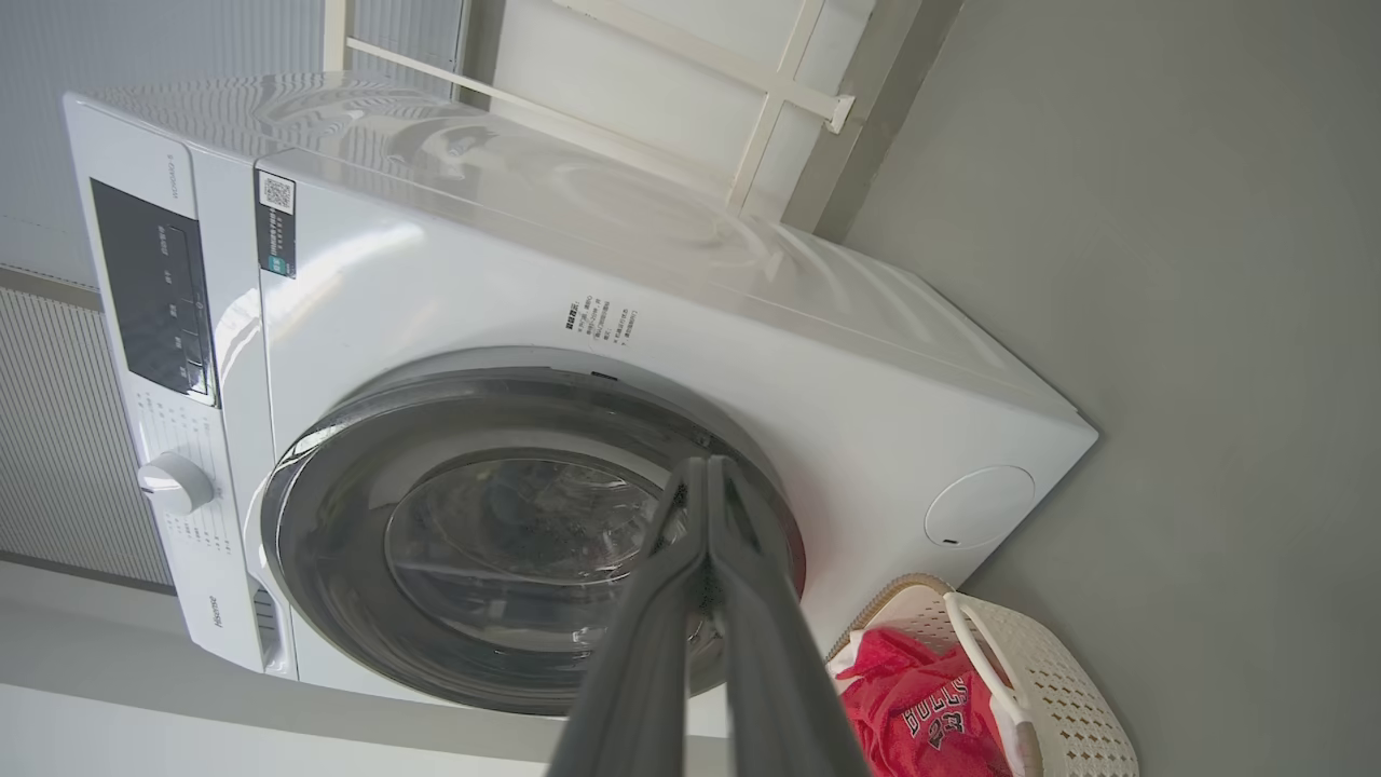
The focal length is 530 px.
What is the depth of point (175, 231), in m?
0.32
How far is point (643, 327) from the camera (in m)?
0.36
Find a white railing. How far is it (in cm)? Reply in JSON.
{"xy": [783, 90], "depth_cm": 91.9}
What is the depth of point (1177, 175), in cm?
43.9
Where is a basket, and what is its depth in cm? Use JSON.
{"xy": [1071, 743], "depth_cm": 33.5}
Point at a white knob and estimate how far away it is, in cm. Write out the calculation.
Location: (175, 484)
Opposite edges: (157, 456), (191, 510)
Apparent size = √((191 - 157)² + (510 - 456)²) = 64 px
Real size ≈ 5.1 cm
Depth = focal length × real size / apparent size = 530 × 5.1 / 64 = 42.2 cm
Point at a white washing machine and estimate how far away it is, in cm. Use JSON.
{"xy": [448, 325], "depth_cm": 35.3}
